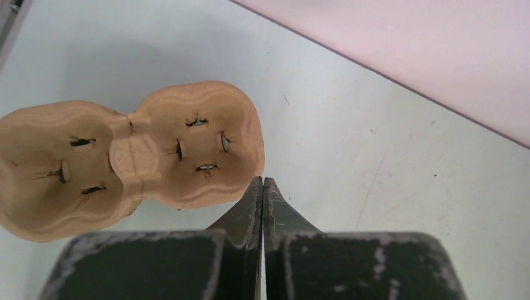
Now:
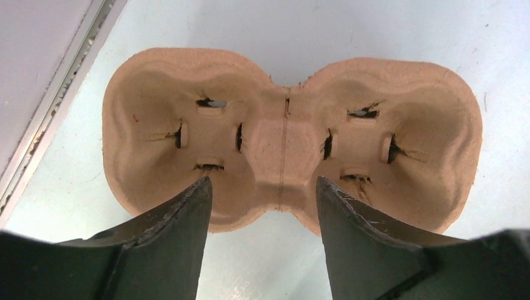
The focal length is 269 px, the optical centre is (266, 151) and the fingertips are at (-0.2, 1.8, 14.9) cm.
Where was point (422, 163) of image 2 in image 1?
[236, 143]
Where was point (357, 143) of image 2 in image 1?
[200, 143]
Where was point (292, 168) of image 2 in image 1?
[141, 165]
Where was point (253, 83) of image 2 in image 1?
[102, 118]
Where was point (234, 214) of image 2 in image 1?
[111, 211]
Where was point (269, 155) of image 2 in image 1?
[124, 161]
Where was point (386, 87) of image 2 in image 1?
[190, 101]
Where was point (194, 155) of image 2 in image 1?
[77, 185]
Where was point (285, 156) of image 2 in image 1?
[134, 158]
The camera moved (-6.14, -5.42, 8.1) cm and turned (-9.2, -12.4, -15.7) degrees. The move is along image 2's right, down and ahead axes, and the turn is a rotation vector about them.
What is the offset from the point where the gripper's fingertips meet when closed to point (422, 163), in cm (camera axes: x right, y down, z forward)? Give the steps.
Match in image 1: (236, 143)
Lens distortion: small
With the camera's turn undone = (236, 143) rotated by (9.2, 12.4, 15.7) degrees = (303, 100)
Parallax in x = 303 − 422 = -119 px
Pixels from centre = 303 − 266 = 37 px
Depth = (focal length × move right − pixels from centre × move ahead) ÷ parallax = (269 × (-6.14) − 37 × 8.1) ÷ (-119) = (-1651.66 − 299.7) ÷ (-119) = -1951.36 ÷ (-119) = 16.4 cm
Right of the camera = (x − centre x) × depth ÷ focal length = (422 − 266) × 16.4 ÷ 269 = 9.5 cm
Down from the camera = (y − centre y) × depth ÷ focal length = (163 − 151) × 16.4 ÷ 269 = 0.7 cm
Offset = (right, down, depth) − fingertips = (9.5, 0.7, 16.4) − (-0.2, 1.8, 14.9) = (9.7, -1.1, 1.5) cm
Between the fingers? no
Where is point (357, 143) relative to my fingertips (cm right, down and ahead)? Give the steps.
Match in image 1: (200, 143)
Lens distortion: small
With the camera's turn undone = (200, 143) rotated by (9.2, 12.4, 15.7) degrees = (269, 91)
Parallax in x = 269 − 357 = -88 px
Pixels from centre = 269 − 266 = 3 px
Depth = (focal length × move right − pixels from centre × move ahead) ÷ parallax = (269 × (-6.14) − 3 × 8.1) ÷ (-88) = (-1651.66 − 24.3) ÷ (-88) = -1675.96 ÷ (-88) = 19.0 cm
Right of the camera = (x − centre x) × depth ÷ focal length = (357 − 266) × 19.0 ÷ 269 = 6.4 cm
Down from the camera = (y − centre y) × depth ÷ focal length = (143 − 151) × 19.0 ÷ 269 = -0.6 cm
Offset = (right, down, depth) − fingertips = (6.4, -0.6, 19.0) − (-0.2, 1.8, 14.9) = (6.6, -2.4, 4.1) cm
Between the fingers? no
